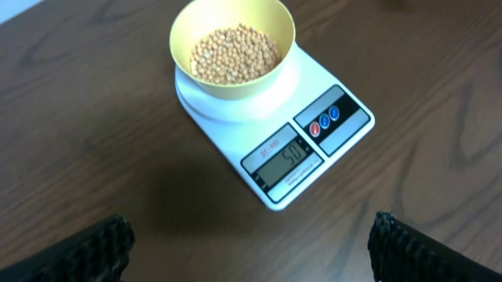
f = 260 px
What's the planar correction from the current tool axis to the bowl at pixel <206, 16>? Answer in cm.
left: 4.9 centimetres / up: 7.3 centimetres

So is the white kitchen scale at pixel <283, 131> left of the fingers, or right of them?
right

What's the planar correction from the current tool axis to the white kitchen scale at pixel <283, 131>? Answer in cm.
right: 3.2 centimetres / down: 3.6 centimetres

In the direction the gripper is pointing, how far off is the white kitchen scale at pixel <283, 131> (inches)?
6.8 inches

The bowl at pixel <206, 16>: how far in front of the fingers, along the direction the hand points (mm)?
232 millimetres

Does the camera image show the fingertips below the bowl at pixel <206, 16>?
yes

